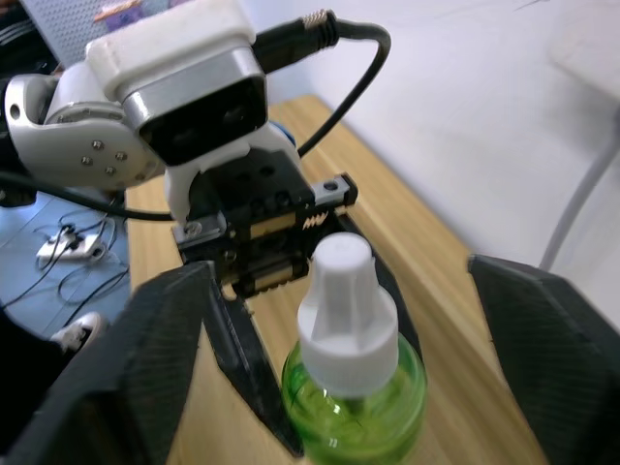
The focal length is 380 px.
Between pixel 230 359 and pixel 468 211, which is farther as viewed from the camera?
pixel 468 211

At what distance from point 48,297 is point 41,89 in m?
1.32

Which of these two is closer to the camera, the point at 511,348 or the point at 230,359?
the point at 511,348

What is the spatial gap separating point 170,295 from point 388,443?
0.07 meters

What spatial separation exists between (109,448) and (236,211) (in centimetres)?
8.8

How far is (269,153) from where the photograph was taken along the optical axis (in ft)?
0.52

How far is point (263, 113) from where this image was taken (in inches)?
4.98

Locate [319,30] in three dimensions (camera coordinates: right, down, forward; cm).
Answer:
(0.3, -6.5, 12.1)

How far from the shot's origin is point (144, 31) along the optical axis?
101mm

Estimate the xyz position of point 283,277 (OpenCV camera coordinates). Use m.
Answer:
(-0.012, 0.020, 0.166)

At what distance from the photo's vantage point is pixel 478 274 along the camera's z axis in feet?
0.33

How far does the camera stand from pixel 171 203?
16.8 centimetres

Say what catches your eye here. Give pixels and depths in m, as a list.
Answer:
- bottle [353,402]: 0.102 m

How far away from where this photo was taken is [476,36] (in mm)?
236

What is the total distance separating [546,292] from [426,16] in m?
0.26

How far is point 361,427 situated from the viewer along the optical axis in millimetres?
99

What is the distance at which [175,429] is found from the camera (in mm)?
76

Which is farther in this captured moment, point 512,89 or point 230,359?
point 512,89
